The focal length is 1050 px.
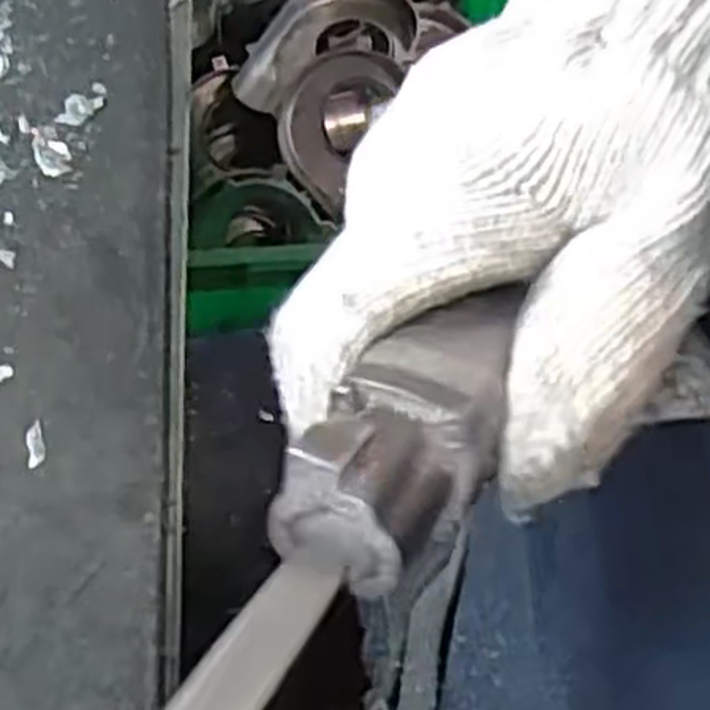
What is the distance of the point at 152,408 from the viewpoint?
323mm

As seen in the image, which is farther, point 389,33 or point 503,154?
point 389,33

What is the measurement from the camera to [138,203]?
357 millimetres

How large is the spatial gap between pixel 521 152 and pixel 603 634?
0.423 feet

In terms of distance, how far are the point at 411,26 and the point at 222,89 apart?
0.210 meters

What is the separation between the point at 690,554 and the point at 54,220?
0.732 feet

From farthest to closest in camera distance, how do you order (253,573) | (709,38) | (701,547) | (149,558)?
(253,573), (149,558), (701,547), (709,38)

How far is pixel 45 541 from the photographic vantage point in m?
0.300

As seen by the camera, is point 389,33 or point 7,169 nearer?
point 7,169

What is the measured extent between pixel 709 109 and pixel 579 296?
0.156 feet

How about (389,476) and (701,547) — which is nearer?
(389,476)

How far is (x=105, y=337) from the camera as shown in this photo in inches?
13.06

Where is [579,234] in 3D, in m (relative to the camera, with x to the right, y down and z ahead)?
(0.043, -0.023, 0.206)

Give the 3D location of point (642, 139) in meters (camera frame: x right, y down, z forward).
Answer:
(0.054, -0.041, 0.202)

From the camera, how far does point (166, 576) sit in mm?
304

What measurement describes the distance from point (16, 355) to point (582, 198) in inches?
7.70

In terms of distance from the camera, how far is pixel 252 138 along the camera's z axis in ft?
3.774

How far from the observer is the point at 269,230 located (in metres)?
1.068

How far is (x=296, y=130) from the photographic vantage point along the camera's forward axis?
1.015 meters

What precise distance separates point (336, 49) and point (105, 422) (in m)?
0.797

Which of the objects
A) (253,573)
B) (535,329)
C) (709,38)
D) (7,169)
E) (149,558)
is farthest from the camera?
(253,573)

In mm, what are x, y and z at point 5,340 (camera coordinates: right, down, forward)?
(-112, -4, 327)

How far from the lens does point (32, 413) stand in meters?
0.317
